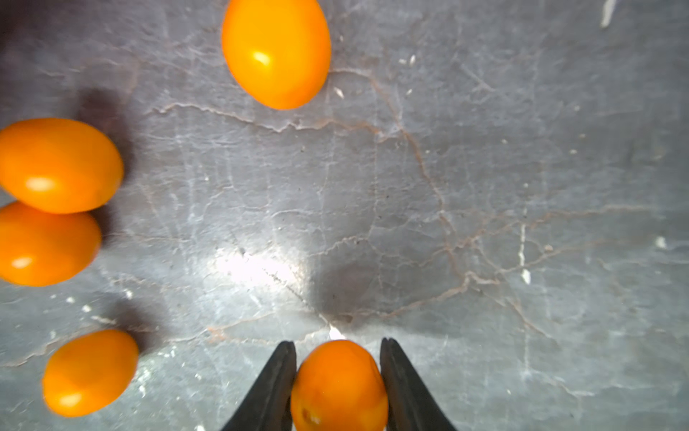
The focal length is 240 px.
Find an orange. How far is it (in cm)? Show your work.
Position in the image: (338, 389)
Endpoints: (293, 385), (384, 385)
Span in the image = 384 - 293 = 91 px
Actual span ~ 2.9 cm
Distance from the camera = focal length * actual span / span in the image = 240 * 2.9 / 91 = 7.6 cm
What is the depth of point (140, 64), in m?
0.094
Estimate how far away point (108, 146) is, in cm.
9.3
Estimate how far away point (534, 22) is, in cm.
8.0
